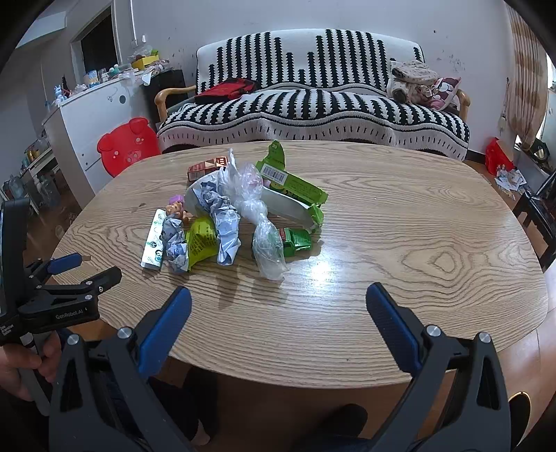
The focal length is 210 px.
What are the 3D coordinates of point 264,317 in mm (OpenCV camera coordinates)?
(-16, 97, 218)

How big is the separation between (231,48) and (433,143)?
137.5 centimetres

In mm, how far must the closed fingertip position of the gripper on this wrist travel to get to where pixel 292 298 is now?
111

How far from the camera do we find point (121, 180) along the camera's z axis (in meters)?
0.536

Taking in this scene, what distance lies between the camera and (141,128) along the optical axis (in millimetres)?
867

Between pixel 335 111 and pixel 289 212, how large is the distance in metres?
0.731

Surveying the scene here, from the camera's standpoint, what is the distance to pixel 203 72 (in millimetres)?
1152

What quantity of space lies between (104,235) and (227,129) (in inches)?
28.81

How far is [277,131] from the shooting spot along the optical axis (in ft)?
2.849

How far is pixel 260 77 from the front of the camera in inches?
44.60

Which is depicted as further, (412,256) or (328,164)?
(328,164)

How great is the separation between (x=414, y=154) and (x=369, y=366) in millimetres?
529

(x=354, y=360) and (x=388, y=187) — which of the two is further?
(x=388, y=187)

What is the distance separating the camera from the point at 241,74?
3.741ft

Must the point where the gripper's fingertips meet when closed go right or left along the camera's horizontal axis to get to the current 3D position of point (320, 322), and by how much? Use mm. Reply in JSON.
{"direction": "right", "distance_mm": 42}

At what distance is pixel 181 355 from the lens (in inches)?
7.31

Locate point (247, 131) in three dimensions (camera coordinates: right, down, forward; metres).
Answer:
(-0.140, -0.434, 0.885)

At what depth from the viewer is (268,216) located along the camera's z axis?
319 millimetres

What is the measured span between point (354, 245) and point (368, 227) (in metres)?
0.045

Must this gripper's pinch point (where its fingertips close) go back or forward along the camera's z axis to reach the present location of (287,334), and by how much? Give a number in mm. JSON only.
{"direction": "forward", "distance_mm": 72}

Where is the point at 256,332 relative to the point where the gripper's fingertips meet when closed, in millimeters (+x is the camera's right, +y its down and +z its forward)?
(-25, 74, 76)

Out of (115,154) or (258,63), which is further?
(258,63)

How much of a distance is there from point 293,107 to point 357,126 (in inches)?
11.35

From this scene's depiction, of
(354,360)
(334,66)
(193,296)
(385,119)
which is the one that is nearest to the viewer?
(354,360)

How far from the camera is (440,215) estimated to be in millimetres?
299

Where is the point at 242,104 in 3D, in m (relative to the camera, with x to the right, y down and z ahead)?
(-0.173, -0.579, 0.877)

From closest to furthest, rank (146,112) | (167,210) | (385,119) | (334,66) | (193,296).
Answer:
1. (193,296)
2. (167,210)
3. (385,119)
4. (334,66)
5. (146,112)
